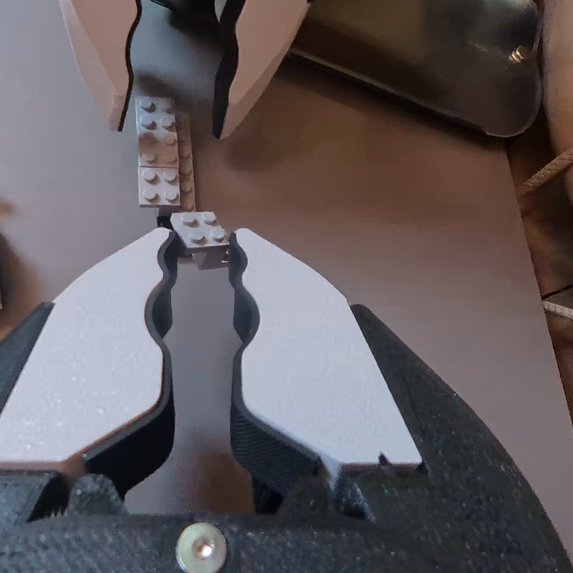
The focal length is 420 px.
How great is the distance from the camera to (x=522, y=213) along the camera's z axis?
0.26 meters

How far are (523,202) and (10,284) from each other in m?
0.26

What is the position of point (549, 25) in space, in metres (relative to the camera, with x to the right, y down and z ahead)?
(0.135, -0.142, 0.251)

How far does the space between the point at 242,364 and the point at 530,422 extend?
18.6cm

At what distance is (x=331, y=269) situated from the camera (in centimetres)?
19.7

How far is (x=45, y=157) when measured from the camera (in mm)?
154

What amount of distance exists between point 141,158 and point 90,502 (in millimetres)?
134

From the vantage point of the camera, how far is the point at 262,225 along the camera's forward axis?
0.617 feet

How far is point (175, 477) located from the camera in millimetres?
152

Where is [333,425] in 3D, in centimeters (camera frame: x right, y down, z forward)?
(0.6, 2.2, 7.3)

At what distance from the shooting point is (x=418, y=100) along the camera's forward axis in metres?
0.23

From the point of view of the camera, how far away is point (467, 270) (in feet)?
0.74

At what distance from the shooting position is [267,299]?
0.10 m

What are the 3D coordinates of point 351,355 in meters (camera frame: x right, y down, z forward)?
(0.011, 0.013, 0.087)

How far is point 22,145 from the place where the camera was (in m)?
0.15
